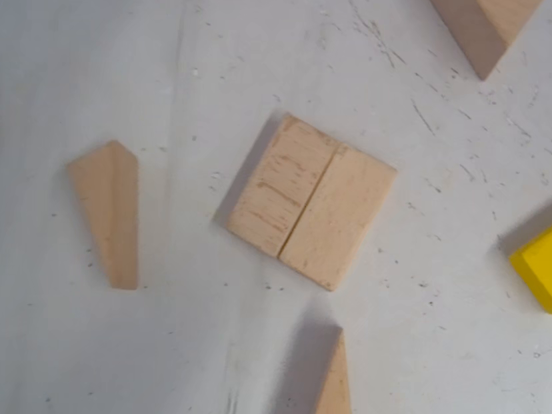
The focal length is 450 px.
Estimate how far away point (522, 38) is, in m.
0.214
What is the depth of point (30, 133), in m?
0.250
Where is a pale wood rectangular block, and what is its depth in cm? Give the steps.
Location: (299, 151)
Opposite edges: (249, 243), (313, 128)
Size in pixels = √((313 − 249)² + (243 − 128)²) = 132 px
Real size ≈ 5.8 cm
Distance = focal length × real size / size in pixels = 450 × 5.8 / 132 = 19.8 cm
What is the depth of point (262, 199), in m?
0.211
